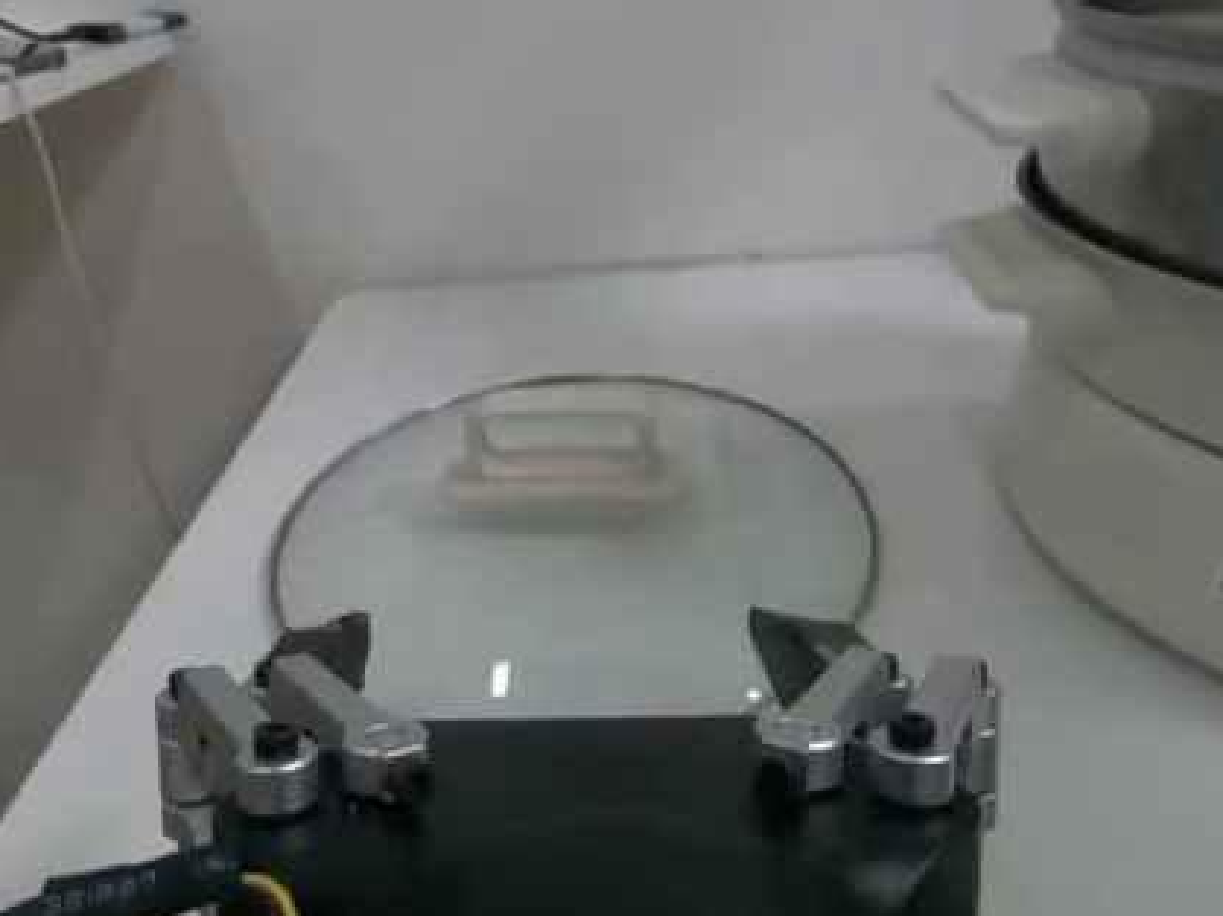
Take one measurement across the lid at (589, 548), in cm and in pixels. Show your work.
True size ≈ 28.0 cm
Opposite edges: (272, 548), (874, 548)
Size in pixels = 874 − 272 = 602 px
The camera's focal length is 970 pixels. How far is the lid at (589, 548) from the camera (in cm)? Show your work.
Distance from the camera = focal length × true size / size in pixels = 970 × 28.0 / 602 = 45.1 cm
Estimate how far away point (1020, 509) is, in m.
0.41
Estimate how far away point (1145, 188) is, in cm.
29.8
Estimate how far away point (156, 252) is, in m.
0.80
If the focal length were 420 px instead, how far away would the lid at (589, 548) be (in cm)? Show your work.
Distance from the camera = focal length × true size / size in pixels = 420 × 28.0 / 602 = 19.5 cm
